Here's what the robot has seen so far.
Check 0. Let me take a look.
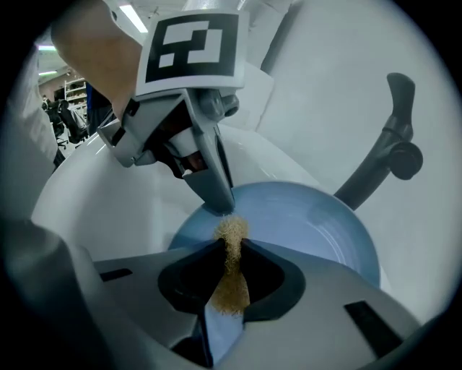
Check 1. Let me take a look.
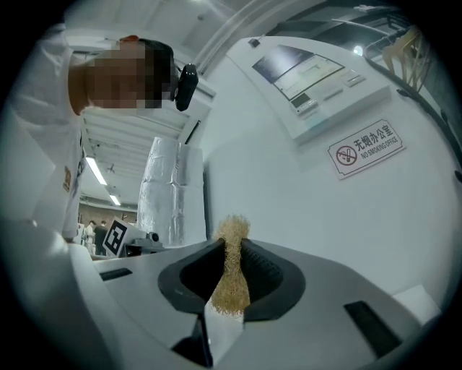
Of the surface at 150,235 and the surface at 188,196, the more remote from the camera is the surface at 188,196.
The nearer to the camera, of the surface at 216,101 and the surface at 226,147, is the surface at 226,147.
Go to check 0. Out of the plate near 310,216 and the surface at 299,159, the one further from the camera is the surface at 299,159.
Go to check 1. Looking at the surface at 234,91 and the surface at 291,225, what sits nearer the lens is the surface at 291,225.
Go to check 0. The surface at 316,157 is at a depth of 235 millimetres.
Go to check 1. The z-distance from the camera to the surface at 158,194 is 496 millimetres.
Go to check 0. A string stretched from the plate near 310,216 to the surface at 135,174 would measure 339 millimetres.
